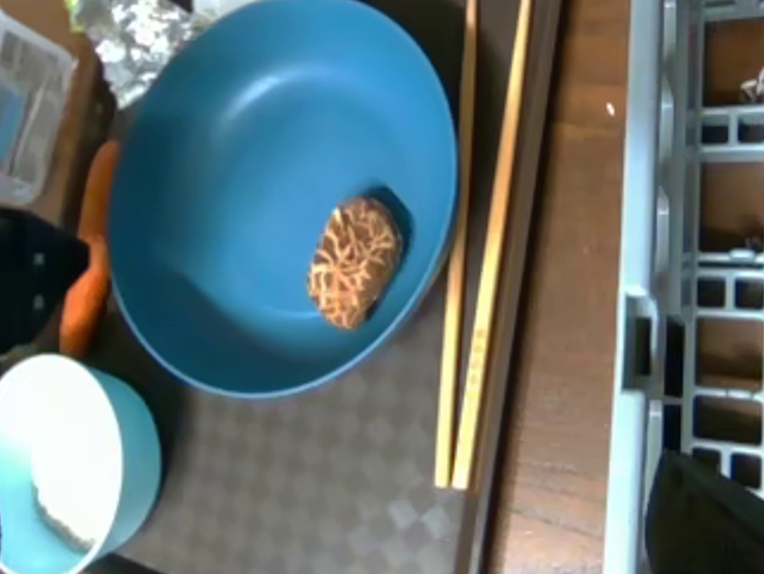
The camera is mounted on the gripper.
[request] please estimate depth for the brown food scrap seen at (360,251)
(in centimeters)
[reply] 37.4 centimeters.
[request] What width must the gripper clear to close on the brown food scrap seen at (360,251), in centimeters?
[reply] 3.8 centimeters.
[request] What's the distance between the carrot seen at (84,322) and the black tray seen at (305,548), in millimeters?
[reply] 193 millimeters.
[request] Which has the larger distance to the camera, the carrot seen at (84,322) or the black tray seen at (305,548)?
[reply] The carrot.
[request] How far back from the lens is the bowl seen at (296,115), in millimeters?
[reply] 432 millimeters.
